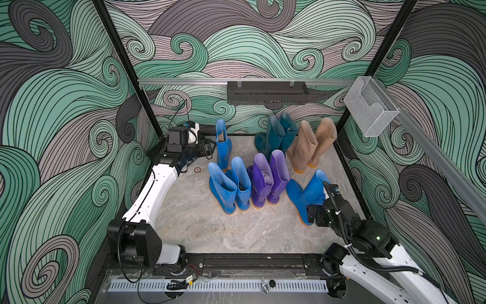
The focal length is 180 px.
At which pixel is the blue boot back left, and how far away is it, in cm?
(224, 191), 69.4 cm
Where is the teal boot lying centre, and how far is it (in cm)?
(290, 131), 89.0 cm
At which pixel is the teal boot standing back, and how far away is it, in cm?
(267, 142), 98.7 cm
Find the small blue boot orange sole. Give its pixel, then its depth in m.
(224, 145), 0.851 m
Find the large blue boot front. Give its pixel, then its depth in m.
(244, 191), 0.678 m
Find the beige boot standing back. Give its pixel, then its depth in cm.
(299, 152), 95.7 cm
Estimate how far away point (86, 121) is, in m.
0.682
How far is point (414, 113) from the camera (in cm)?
71.4
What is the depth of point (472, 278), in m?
0.538
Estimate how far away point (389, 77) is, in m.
0.837
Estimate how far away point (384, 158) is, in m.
0.867
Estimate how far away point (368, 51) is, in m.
0.872
